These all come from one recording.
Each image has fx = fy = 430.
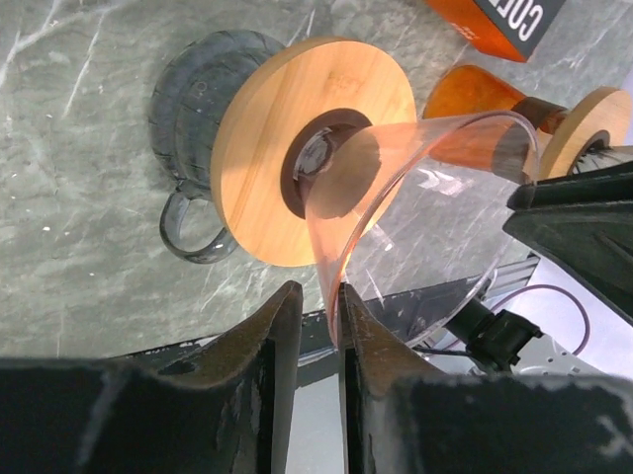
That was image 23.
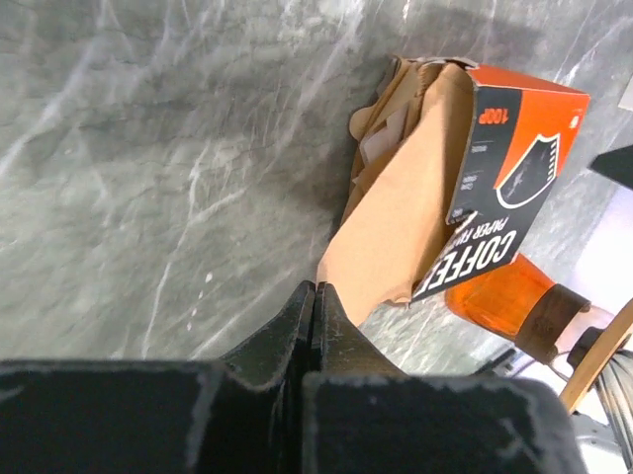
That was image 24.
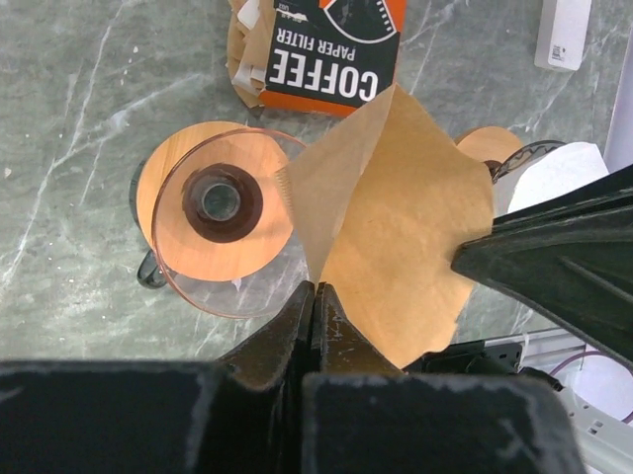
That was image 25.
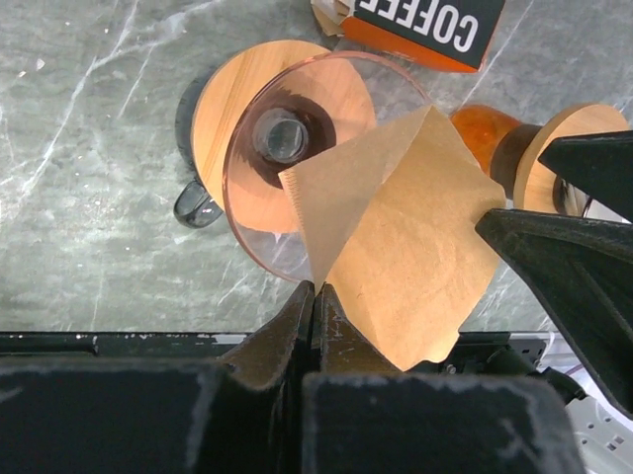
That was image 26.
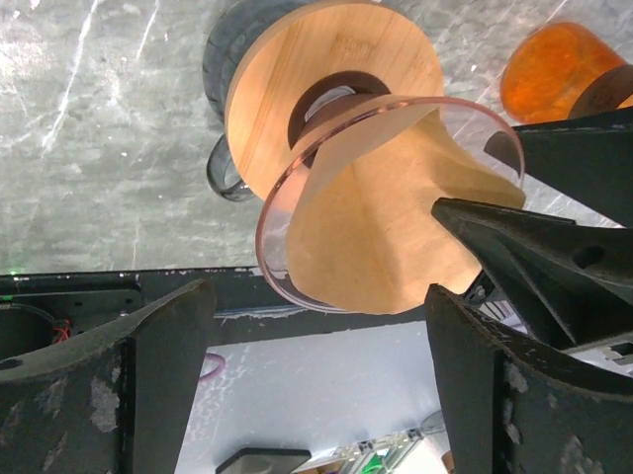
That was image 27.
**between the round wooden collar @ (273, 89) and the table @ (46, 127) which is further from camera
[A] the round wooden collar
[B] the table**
B

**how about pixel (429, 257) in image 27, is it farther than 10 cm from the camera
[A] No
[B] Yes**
B

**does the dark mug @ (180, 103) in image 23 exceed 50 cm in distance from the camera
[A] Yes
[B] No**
B

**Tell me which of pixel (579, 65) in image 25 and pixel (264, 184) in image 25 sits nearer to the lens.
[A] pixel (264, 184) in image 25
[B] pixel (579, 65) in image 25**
A

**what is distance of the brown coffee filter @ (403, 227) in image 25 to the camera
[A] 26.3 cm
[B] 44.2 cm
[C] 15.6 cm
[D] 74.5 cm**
C

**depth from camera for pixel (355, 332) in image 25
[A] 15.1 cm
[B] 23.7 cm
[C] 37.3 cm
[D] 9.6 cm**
D

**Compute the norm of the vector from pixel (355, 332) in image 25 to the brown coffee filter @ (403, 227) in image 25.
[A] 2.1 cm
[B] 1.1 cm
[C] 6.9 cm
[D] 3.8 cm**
C

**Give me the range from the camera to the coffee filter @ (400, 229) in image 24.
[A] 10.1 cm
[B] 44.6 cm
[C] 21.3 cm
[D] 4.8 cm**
C

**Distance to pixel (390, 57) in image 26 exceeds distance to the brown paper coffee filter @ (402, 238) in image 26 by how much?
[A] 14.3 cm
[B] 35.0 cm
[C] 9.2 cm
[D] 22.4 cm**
D

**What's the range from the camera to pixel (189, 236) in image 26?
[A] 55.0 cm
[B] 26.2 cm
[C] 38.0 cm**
C

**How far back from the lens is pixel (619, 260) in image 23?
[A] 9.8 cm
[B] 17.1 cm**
B

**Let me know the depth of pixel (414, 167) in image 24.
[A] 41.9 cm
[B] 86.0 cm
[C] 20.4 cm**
C

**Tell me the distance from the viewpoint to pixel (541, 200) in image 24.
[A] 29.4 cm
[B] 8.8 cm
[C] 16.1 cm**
A

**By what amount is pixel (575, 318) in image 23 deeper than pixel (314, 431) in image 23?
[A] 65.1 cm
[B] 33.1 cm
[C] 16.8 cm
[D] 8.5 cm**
C

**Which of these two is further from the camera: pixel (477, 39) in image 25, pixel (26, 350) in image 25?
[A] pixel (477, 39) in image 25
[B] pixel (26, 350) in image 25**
A

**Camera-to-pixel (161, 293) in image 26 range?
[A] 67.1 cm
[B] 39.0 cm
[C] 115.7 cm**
B

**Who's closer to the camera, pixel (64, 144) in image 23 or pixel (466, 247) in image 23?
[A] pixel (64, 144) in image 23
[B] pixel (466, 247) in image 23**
B

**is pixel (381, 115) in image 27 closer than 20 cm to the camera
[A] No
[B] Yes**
B

